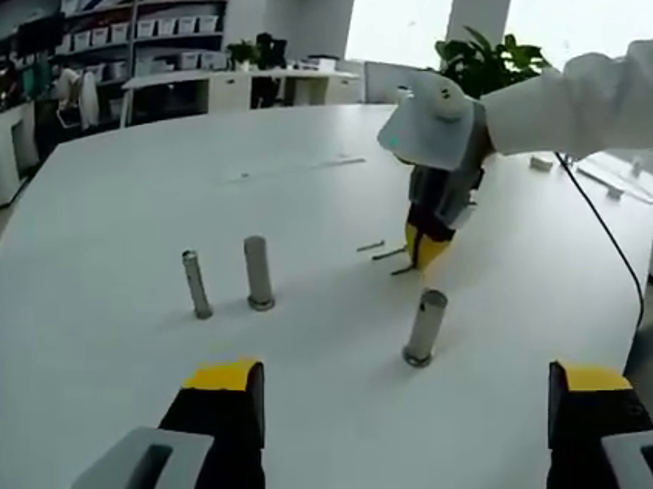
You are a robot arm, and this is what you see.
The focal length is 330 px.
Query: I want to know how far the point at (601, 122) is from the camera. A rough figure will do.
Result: 18 centimeters
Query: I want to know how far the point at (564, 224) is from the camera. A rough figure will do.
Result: 46 centimeters
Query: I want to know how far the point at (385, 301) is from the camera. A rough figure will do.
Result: 31 centimeters
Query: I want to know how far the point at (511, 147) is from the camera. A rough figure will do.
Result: 25 centimeters
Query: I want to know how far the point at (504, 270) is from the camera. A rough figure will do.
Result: 35 centimeters
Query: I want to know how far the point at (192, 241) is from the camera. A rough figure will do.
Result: 37 centimeters
